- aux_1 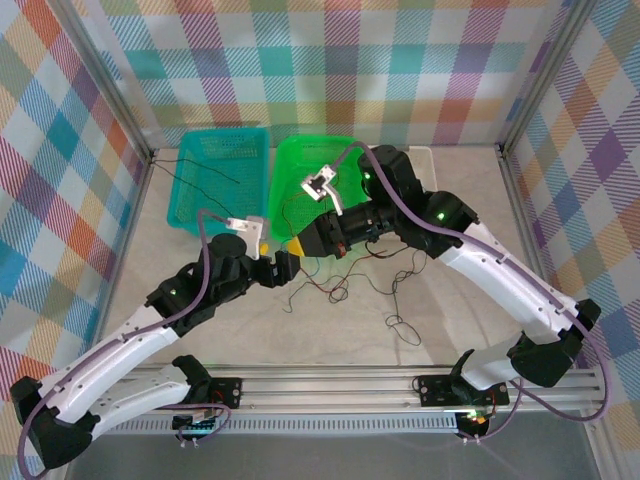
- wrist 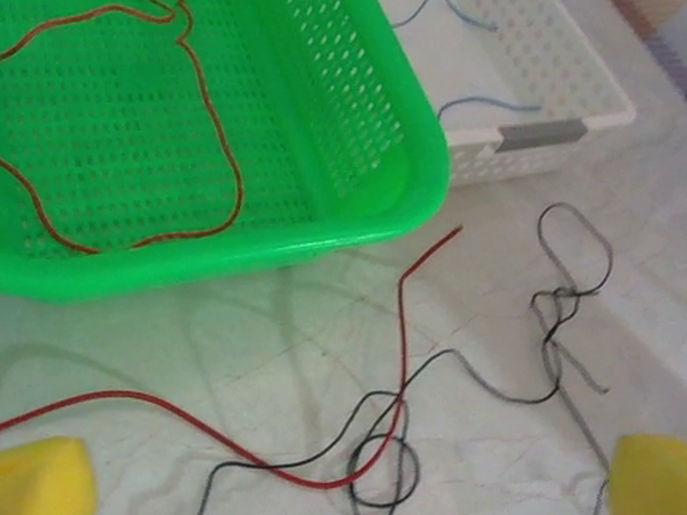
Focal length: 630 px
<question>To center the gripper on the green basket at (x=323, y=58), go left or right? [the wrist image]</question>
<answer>Left</answer>
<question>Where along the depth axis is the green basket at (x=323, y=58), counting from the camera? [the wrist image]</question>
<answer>41.6 cm</answer>
